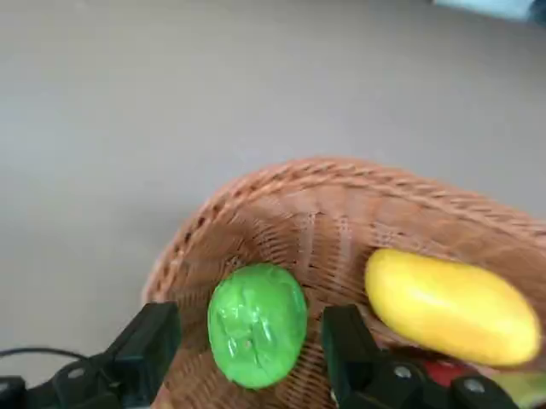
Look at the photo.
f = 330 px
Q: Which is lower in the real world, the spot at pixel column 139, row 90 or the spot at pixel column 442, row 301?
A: spot at pixel column 139, row 90
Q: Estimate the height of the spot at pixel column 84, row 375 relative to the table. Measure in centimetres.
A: 19.6
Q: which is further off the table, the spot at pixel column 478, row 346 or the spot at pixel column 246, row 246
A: spot at pixel column 478, row 346
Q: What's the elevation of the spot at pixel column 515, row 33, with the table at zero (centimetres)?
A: 0.0
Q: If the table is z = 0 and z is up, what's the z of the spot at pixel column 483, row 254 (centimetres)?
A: 4.3
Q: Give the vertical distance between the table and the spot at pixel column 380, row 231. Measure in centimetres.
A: 1.8
